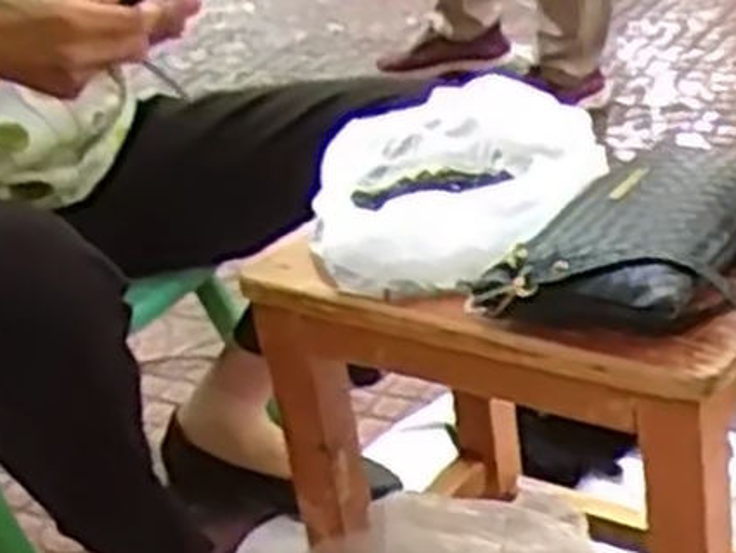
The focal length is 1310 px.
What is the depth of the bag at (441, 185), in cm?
82.0
